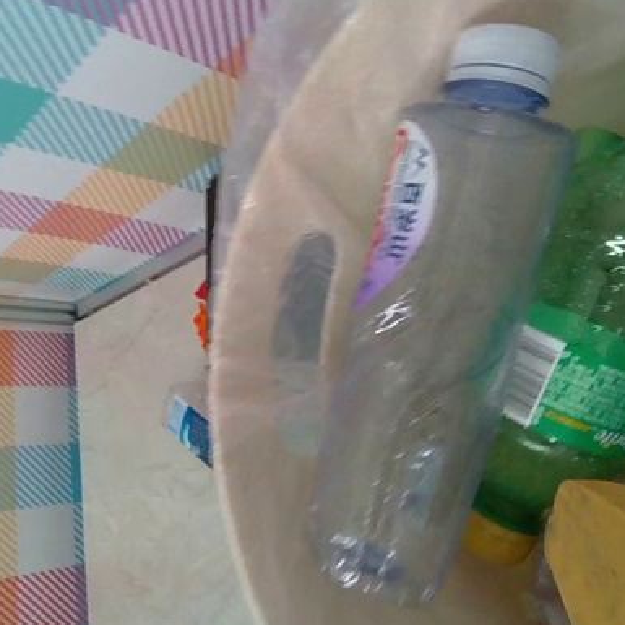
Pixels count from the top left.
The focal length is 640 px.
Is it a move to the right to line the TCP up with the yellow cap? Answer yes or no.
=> Yes.
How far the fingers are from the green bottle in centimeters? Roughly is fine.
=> Looks like 16 cm.
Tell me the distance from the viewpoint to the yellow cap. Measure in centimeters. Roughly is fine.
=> Somewhere near 24 cm.
